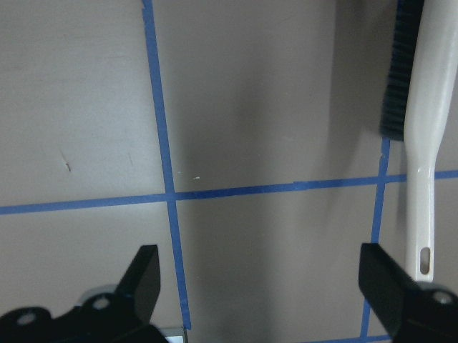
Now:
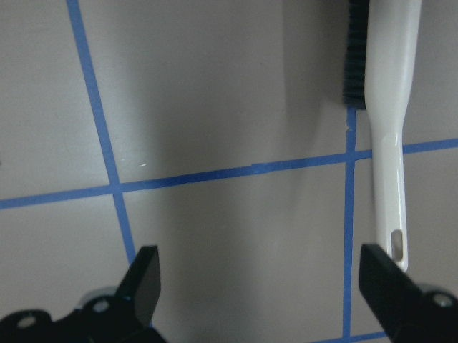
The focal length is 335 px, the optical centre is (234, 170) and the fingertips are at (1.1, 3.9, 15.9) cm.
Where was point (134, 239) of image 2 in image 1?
[182, 242]
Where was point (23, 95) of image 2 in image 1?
[96, 112]
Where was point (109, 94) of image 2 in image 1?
[173, 115]
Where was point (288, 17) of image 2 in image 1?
[338, 57]
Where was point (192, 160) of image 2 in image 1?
[241, 175]
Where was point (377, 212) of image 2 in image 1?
[408, 231]
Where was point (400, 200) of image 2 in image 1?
[430, 222]
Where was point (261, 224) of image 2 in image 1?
[297, 234]
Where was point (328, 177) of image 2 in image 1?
[360, 196]
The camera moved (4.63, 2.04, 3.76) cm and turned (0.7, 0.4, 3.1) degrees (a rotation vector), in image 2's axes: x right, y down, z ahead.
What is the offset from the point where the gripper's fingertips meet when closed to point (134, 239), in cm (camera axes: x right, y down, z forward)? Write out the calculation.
Match in image 1: (182, 242)
Lens distortion: small
Without the rotation = (182, 242) rotated by (-0.7, -0.4, -3.1) degrees = (184, 249)
Parallax in x = 184 - 134 = 50 px
Pixels from centre = 184 - 234 = -50 px
Depth = (focal length * move right - pixels from centre * move ahead) / parallax = (335 * 4.63 - (-50) * 3.76) / 50 = (1551.05 - (-188)) / 50 = 1739.05 / 50 = 34.8 cm
Right of the camera = (x - centre x) * depth / focal length = (134 - 234) * 34.8 / 335 = -10.4 cm
Down from the camera = (y - centre y) * depth / focal length = (239 - 170) * 34.8 / 335 = 7.2 cm
From the fingertips = (right, down, depth) - fingertips = (-10.4, 7.2, 34.8) - (1.1, 3.9, 15.9) = (-11.5, 3.3, 18.9) cm
Between the fingers? no
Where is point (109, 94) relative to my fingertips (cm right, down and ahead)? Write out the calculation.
Match in image 1: (173, 115)
Lens distortion: small
Without the rotation = (173, 115) rotated by (-0.7, -0.4, -3.1) degrees = (168, 123)
Parallax in x = 168 - 109 = 59 px
Pixels from centre = 168 - 234 = -66 px
Depth = (focal length * move right - pixels from centre * move ahead) / parallax = (335 * 4.63 - (-66) * 3.76) / 59 = (1551.05 - (-248.16)) / 59 = 1799.21 / 59 = 30.5 cm
Right of the camera = (x - centre x) * depth / focal length = (109 - 234) * 30.5 / 335 = -11.4 cm
Down from the camera = (y - centre y) * depth / focal length = (94 - 170) * 30.5 / 335 = -6.9 cm
From the fingertips = (right, down, depth) - fingertips = (-11.4, -6.9, 30.5) - (1.1, 3.9, 15.9) = (-12.5, -10.8, 14.6) cm
Between the fingers? no
